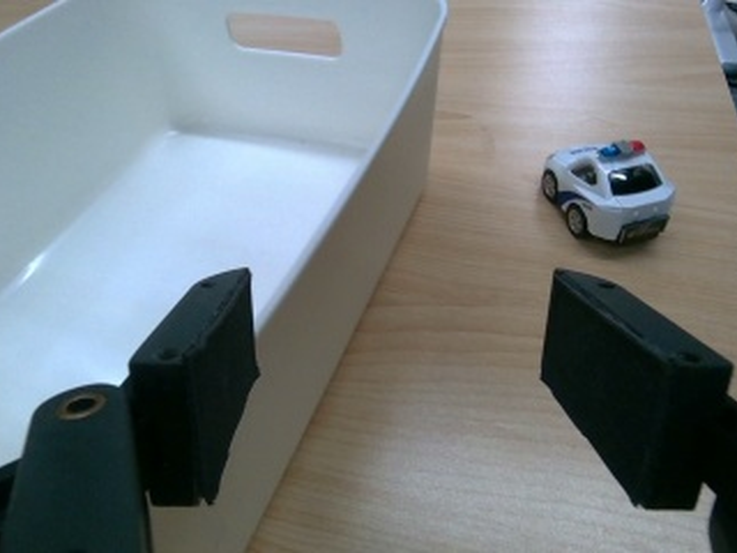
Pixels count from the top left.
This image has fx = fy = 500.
Report the depth value at the spot at pixel 703,226. No need to be exact. Write numbers in words.
ten inches
How far apart are the spot at pixel 452,65 and the spot at pixel 703,226 in real space, point to point? No need to be exact. Write numbers in words.
eight inches
How far is the spot at pixel 650,97 located from the spot at pixel 701,44? No need to be exact. Write numbers in words.
three inches
How far apart, point to point, are the spot at pixel 692,376 and the spot at pixel 169,104? No need to be exact. Write numbers in words.
thirteen inches
Give me the range from the camera to the spot at pixel 701,44. No need to be exact. Write numbers in words.
fourteen inches
